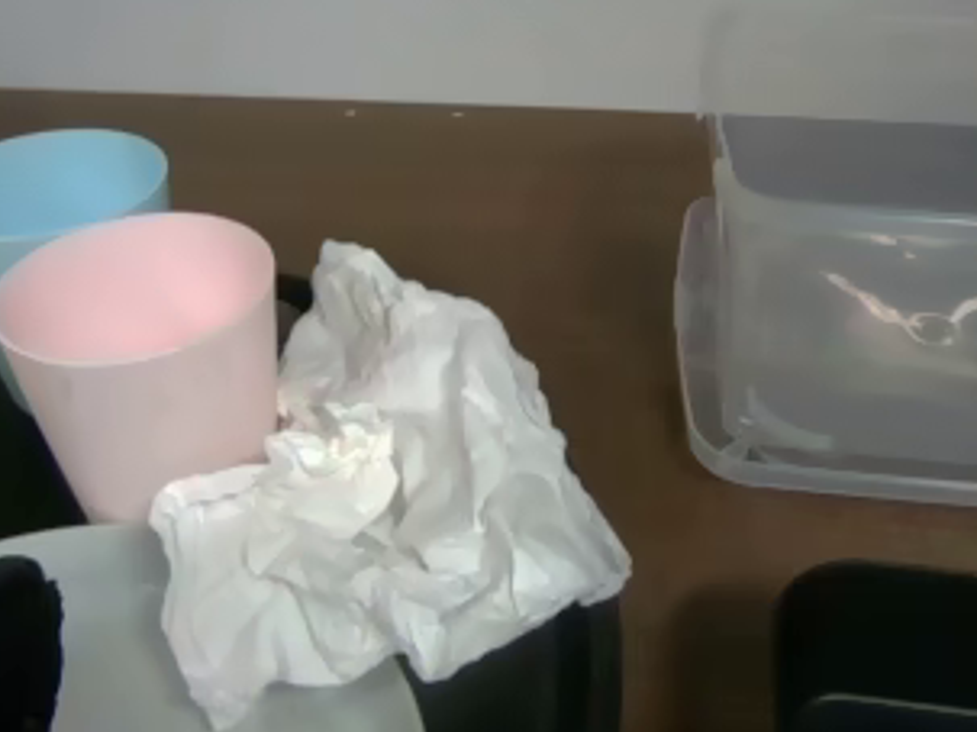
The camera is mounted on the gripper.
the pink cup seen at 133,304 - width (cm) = 6.9
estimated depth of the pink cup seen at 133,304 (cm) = 32.7
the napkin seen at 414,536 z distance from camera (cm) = 26.4
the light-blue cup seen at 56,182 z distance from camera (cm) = 37.4
